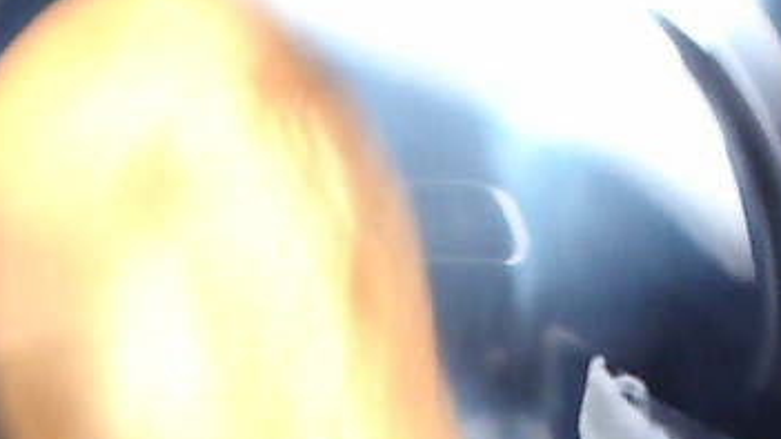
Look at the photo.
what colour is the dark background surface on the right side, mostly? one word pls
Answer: Blue
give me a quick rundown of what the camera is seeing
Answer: It's a very blurry, overexposed close-up. A big rounded yellow-orange object fills the left side, with a dark bluish surface and bright white glare to the right. There's a small pale piece at the bottom right and a dark curved strip near the right edge.
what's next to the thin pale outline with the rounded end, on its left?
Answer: the big rounded yellow-orange object
In the image from the wrist camera, what shift lines the gripper up on the blurred oval orange-brown potato at 192,317?
Answer: Left: 11 mm and up: 17 mm.
